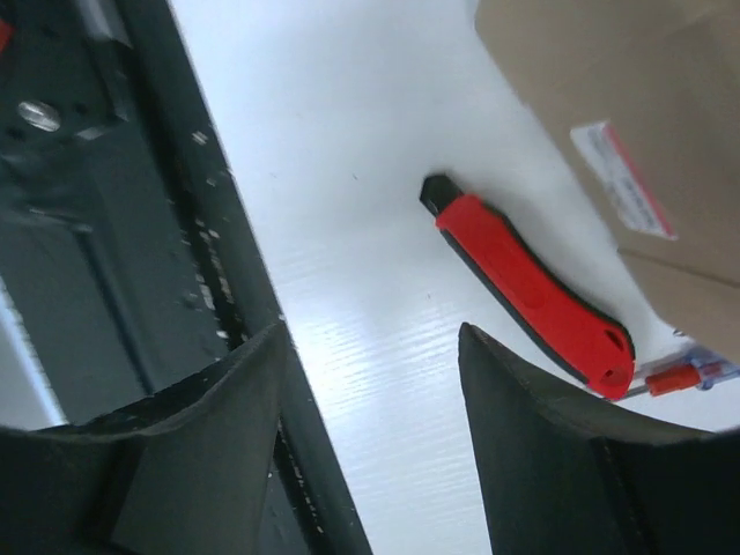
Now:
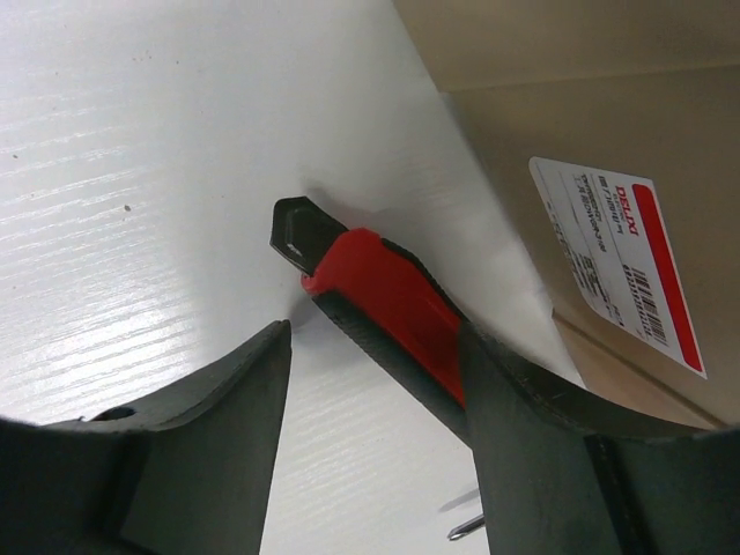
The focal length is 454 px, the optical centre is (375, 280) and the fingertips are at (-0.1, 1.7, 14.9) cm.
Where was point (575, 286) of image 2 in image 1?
[615, 213]
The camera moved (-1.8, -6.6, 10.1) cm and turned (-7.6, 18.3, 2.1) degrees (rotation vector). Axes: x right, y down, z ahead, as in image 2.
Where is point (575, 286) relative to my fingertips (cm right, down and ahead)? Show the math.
Match in image 1: (615, 213)
Lens distortion: small
With the camera's turn undone = (615, 213) rotated by (7.6, -18.3, -2.1) degrees = (452, 154)
Disparity in y = 154 - 286 = -132 px
Pixels from centre = 154 - 280 = -126 px
Depth = (focal length * move down - pixels from centre * move ahead) / disparity = (454 * (-6.6) - (-126) * 10.1) / (-132) = (-2996.4 - (-1272.6)) / (-132) = -1723.8 / (-132) = 13.1 cm
Right of the camera = (x - centre x) * depth / focal length = (575 - 375) * 13.1 / 454 = 5.8 cm
Down from the camera = (y - centre y) * depth / focal length = (286 - 280) * 13.1 / 454 = 0.2 cm
Offset = (right, down, depth) - fingertips = (5.8, 0.2, 13.1) - (-0.1, 1.7, 14.9) = (5.9, -1.5, -1.8) cm
Between the fingers? no
